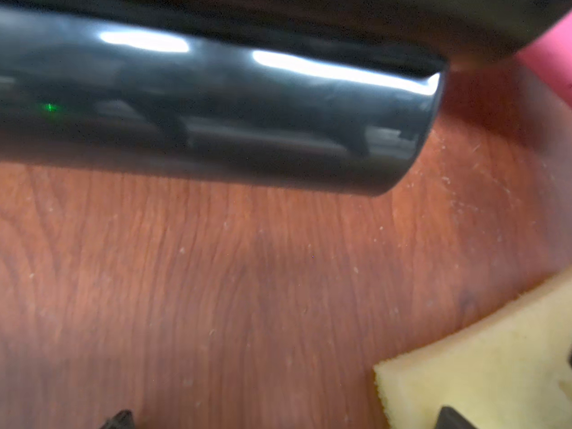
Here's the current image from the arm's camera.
<question>What's the remaining forward stroke to the close yellow foam sponge located at column 498, row 371?</question>
<answer>The close yellow foam sponge located at column 498, row 371 is 1.4 centimeters ahead.</answer>
<question>sideways and vertical correction to aim the gripper at the close yellow foam sponge located at column 498, row 371?</question>
<answer>The move is 7.3 centimeters right and 0.5 centimeters up.</answer>
